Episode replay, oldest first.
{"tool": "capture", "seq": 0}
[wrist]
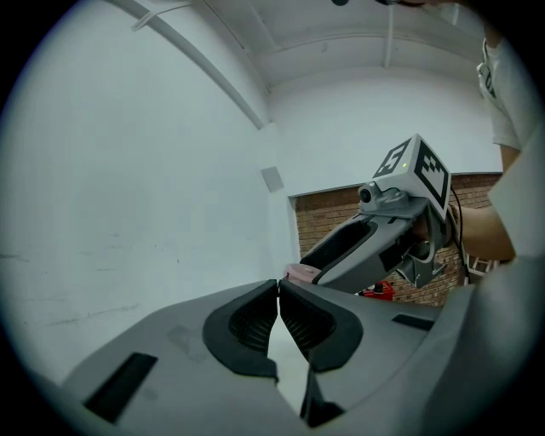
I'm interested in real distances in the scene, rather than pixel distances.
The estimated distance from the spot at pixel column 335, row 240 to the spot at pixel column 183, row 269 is 48.1 centimeters.
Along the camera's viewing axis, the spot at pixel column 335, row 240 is 15.8 centimeters out.
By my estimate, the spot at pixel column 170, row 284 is 32.1 centimeters from the camera.
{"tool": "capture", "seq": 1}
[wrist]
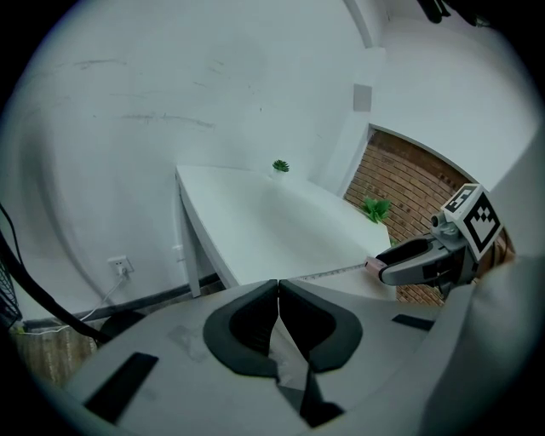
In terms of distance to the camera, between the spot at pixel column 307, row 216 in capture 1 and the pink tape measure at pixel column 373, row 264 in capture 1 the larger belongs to the spot at pixel column 307, row 216 in capture 1.
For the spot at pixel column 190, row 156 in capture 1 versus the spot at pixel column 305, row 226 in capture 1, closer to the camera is the spot at pixel column 305, row 226 in capture 1.
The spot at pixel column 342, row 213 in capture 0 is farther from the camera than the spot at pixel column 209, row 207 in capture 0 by 54.1 centimeters.
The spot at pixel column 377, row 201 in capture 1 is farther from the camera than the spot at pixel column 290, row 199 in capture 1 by 17.3 centimeters.
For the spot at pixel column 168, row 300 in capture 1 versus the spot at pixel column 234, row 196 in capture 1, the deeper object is the spot at pixel column 168, row 300 in capture 1.
